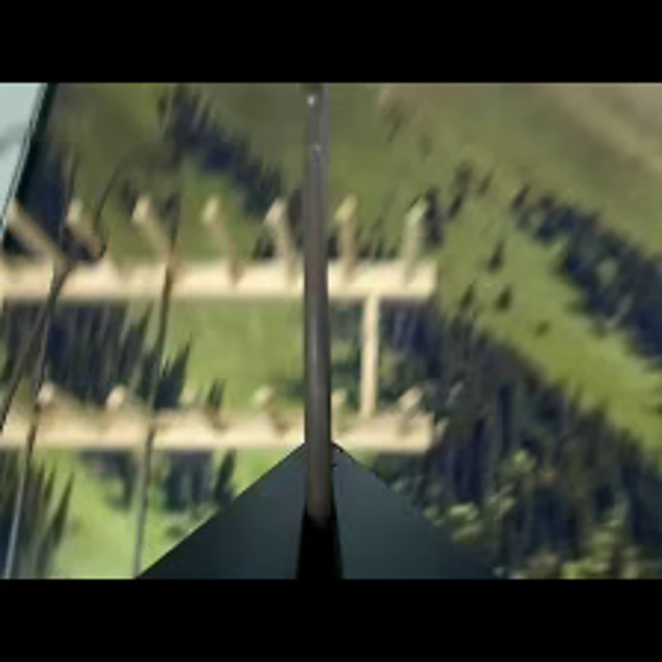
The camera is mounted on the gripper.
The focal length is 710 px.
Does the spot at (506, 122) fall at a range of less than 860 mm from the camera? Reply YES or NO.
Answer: YES
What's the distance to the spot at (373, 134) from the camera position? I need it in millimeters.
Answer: 508 mm.
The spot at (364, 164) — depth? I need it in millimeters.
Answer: The spot at (364, 164) sits about 500 mm away.
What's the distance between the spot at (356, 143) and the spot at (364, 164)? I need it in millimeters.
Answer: Just about 19 mm.
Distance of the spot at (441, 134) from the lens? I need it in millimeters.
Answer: I'd estimate 504 mm.
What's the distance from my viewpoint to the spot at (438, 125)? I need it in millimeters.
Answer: About 506 mm from the camera.
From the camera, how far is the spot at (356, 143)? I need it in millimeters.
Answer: Roughly 506 mm from the viewpoint.
